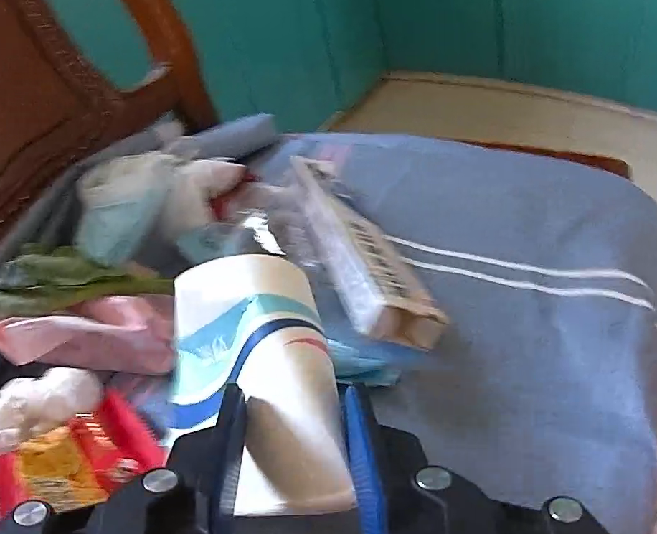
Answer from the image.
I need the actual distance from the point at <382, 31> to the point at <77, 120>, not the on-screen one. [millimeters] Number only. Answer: 1388
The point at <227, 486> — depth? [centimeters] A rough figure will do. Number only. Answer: 8
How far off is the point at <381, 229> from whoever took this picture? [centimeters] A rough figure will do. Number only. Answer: 28
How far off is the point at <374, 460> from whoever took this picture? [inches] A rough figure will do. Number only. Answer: 3
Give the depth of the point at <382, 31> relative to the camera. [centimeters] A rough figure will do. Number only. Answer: 142
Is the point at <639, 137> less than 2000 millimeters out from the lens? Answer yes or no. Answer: yes
